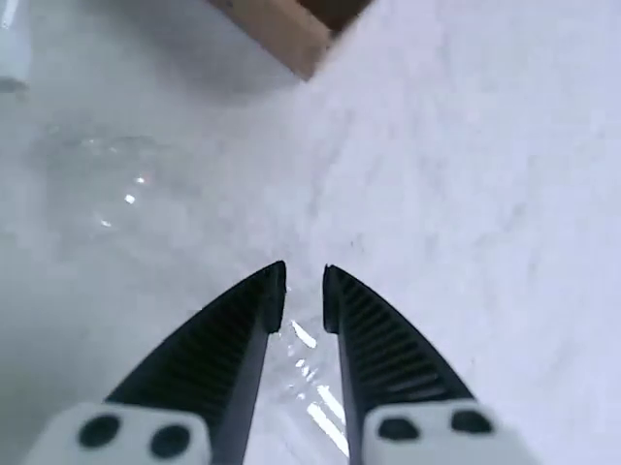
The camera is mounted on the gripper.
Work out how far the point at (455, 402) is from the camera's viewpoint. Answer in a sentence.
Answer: The point at (455, 402) sits 8.2 centimetres from the camera.
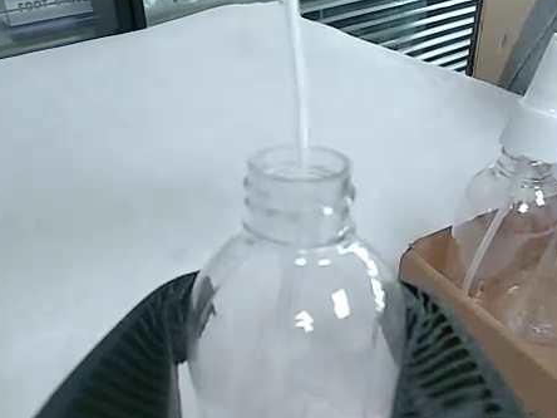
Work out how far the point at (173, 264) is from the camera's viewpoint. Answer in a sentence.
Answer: The point at (173, 264) sits 33.2 centimetres from the camera.
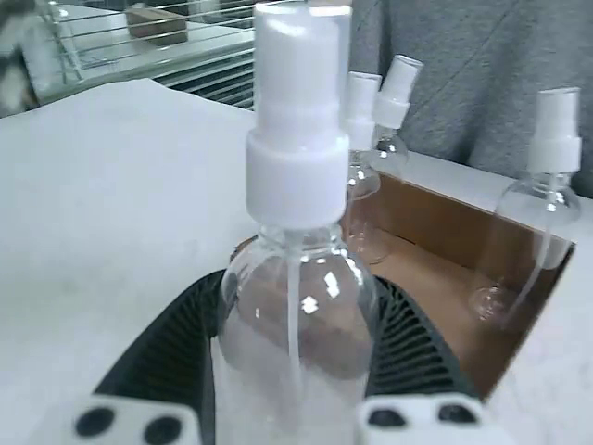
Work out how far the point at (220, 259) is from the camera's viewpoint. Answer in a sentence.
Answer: The point at (220, 259) sits 34.5 centimetres from the camera.
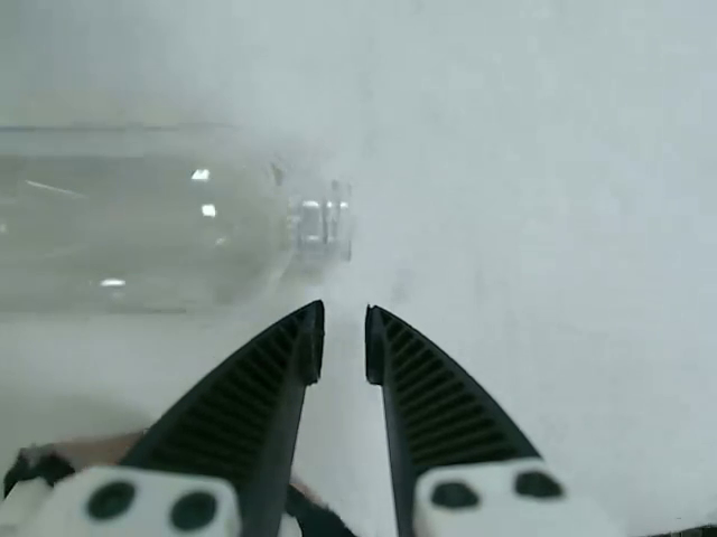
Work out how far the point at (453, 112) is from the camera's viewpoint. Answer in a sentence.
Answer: The point at (453, 112) sits 14.0 centimetres from the camera.
